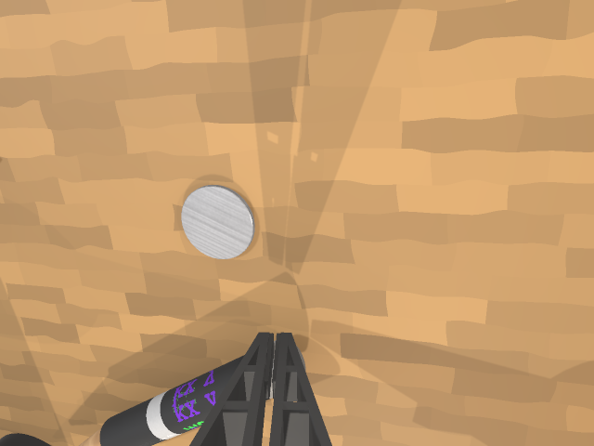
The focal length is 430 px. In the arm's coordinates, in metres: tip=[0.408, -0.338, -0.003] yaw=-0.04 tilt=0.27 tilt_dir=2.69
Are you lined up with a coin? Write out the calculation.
Coin: at (217, 221)
Spot straight below the gripper: (288, 316)
Offset right in the picture ≈ -0.022 m
Offset up in the picture ≈ 0.032 m
Picture right, in the arm's axes = (cos(yaw), sin(yaw)) = (cos(-0.04), sin(-0.04)) = (0.999, -0.040)
Picture up, in the arm's axes = (-sin(yaw), cos(yaw)) = (0.040, 0.999)
Move = offset right × picture right + offset up × picture up = -0.022 × (0.999, -0.040) + 0.032 × (0.040, 0.999) = (-0.021, 0.033) m
Goal = tip + move = (0.408, -0.338) + (-0.021, 0.033) = (0.387, -0.305) m
Length of the move = √((-0.021)² + 0.033²) = 0.039 m
Lined up (within 0.02 m)? 0.039 ≥ 0.02, so no
